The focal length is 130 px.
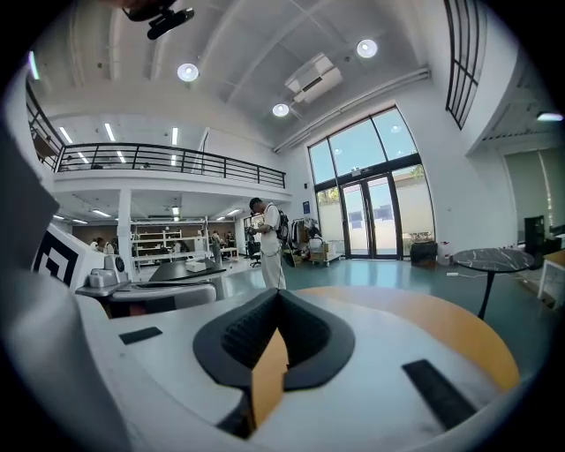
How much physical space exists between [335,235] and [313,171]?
7.518 ft

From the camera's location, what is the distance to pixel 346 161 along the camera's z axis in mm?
3498

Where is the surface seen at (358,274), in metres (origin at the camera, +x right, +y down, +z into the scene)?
(1.677, 1.010, 2.434)

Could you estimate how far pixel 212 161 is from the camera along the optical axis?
3.331 meters

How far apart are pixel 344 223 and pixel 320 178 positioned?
1.684 metres

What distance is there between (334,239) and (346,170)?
7.001ft

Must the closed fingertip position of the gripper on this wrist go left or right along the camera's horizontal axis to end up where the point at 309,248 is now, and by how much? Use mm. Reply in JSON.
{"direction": "right", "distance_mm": 882}

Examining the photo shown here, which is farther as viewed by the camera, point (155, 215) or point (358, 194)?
point (155, 215)

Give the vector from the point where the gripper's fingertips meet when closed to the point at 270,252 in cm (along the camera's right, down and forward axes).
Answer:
(-9.0, 28.7, 152.7)

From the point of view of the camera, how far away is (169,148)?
2578 millimetres

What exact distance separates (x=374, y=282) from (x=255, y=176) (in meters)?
4.353

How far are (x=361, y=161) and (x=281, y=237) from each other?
335.7 centimetres

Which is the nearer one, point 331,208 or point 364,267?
point 364,267

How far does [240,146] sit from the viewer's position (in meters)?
4.078

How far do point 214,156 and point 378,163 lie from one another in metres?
4.509

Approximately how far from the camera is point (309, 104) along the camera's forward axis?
3.477 metres

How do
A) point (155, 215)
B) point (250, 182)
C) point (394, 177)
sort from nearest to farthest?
point (394, 177)
point (250, 182)
point (155, 215)

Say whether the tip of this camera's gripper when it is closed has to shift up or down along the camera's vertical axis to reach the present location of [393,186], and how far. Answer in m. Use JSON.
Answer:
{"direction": "up", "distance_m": 1.024}

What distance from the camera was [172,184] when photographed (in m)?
2.519

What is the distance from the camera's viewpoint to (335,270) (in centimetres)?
291.3

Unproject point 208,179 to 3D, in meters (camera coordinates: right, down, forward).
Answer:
(-1.755, -1.165, 3.042)

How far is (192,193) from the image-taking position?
9.792 ft

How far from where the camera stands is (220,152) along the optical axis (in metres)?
3.616

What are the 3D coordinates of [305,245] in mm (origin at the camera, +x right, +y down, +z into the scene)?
(846, 642, 4144)

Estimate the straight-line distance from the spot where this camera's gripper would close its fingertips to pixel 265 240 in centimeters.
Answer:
159.0

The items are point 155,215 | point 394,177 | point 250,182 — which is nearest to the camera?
point 394,177

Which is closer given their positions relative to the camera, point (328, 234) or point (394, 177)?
point (394, 177)
